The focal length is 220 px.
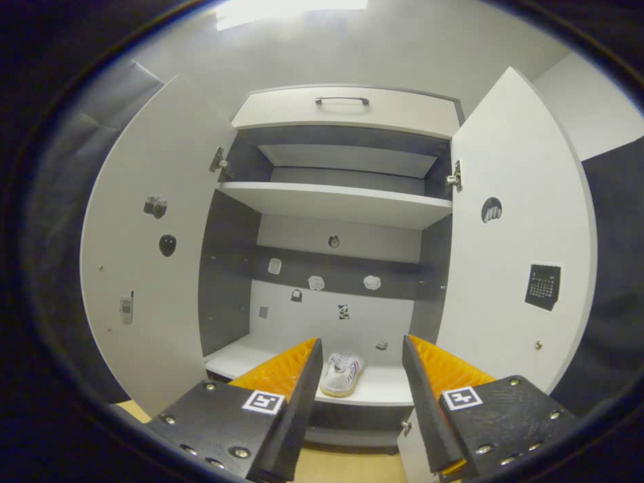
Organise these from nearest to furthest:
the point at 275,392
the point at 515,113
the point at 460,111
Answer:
the point at 275,392 < the point at 515,113 < the point at 460,111

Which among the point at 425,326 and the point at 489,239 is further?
the point at 425,326

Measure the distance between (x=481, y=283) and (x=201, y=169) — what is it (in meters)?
0.477

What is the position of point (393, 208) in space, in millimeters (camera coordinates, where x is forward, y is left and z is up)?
(380, -129, 71)

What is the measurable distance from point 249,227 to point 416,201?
0.411m

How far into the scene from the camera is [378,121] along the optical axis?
0.348 meters

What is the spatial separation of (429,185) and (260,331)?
645 mm

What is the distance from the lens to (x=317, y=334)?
0.541m

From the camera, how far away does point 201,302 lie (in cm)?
38.0

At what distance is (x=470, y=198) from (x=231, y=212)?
1.525 feet

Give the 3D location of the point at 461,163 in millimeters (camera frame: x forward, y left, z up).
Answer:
(283, -221, 150)

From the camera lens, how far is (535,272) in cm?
11.1

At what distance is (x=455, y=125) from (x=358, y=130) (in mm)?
201

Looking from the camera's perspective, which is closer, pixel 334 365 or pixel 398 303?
pixel 334 365

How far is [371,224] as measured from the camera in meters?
0.547

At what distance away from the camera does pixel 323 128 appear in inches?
15.05

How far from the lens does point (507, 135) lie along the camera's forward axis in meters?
0.148

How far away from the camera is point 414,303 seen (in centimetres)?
49.9

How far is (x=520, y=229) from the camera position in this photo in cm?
14.0

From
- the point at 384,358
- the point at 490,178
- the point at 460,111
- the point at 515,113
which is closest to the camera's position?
the point at 515,113

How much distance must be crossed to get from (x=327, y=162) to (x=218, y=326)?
53.0 cm

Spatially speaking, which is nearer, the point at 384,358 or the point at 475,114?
the point at 475,114

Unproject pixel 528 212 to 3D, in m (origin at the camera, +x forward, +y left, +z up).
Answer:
(0.127, -0.179, 0.033)
